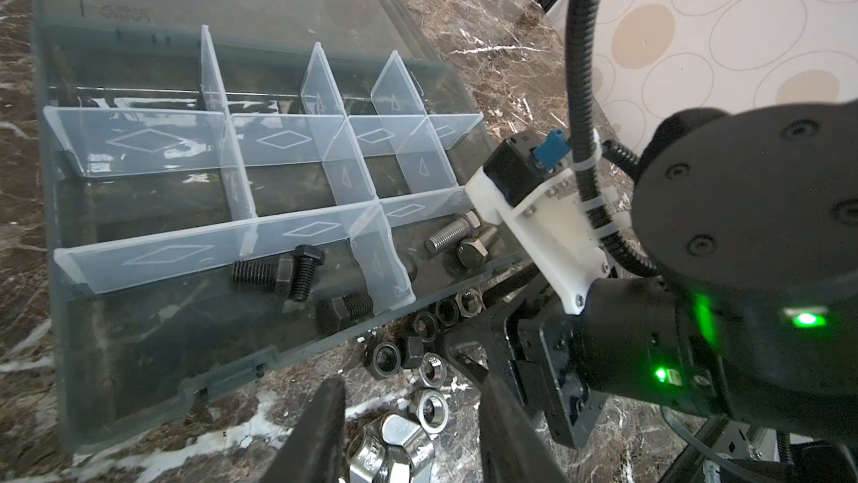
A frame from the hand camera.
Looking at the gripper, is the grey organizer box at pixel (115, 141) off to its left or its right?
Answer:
Horizontally, the grey organizer box at pixel (115, 141) is offset from the gripper to the left.
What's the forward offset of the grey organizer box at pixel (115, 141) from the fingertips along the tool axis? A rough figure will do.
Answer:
The axial distance from the jaws to the grey organizer box at pixel (115, 141) is 4 inches.
